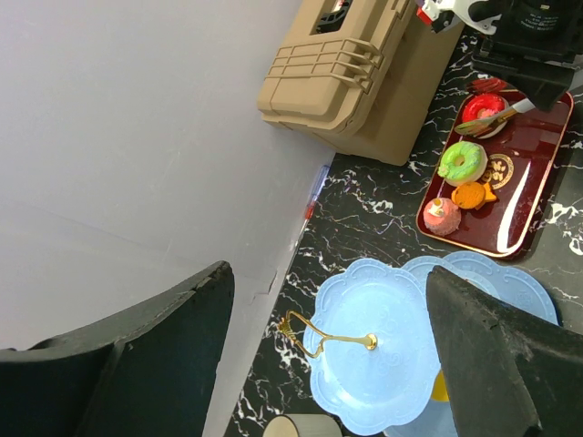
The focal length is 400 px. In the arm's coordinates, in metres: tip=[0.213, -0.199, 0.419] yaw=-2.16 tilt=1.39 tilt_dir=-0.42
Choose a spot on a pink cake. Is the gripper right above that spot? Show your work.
Pink cake: at (442, 216)
Going straight down, the gripper lands at: (578, 361)
Error right in the image ~ -0.123 m
Error up in the image ~ 0.205 m
Image right, in the arm's axes = (cos(yaw), sin(yaw)) = (cos(-2.16), sin(-2.16)) = (-0.556, -0.831)
Image up, in the arm's axes = (-sin(yaw), cos(yaw)) = (0.831, -0.556)
Move = error right * image right + error up * image up = -0.123 * (-0.556, -0.831) + 0.205 * (0.831, -0.556) = (0.239, -0.012) m
New position = tip + move = (0.213, -0.199) + (0.239, -0.012) = (0.452, -0.211) m
Length of the move = sqrt(0.239**2 + (-0.012)**2) = 0.239 m
Lined up (within 0.02 m)? 0.239 >= 0.02, so no
